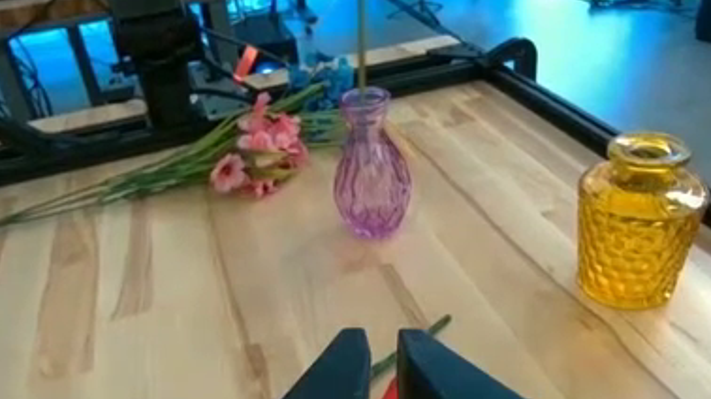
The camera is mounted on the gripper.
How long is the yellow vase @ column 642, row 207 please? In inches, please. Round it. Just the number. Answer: 4
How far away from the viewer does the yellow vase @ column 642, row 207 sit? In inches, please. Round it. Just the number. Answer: 14
